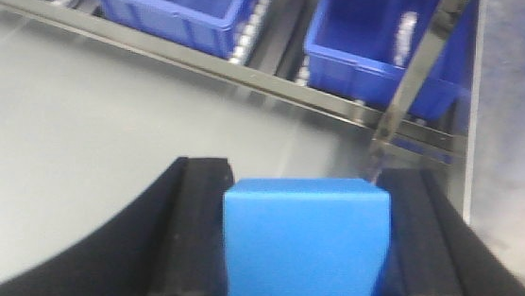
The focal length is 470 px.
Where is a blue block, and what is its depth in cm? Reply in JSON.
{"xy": [307, 241], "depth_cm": 9.4}
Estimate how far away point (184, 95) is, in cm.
119.5
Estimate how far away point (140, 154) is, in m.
1.121
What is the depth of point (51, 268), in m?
0.071
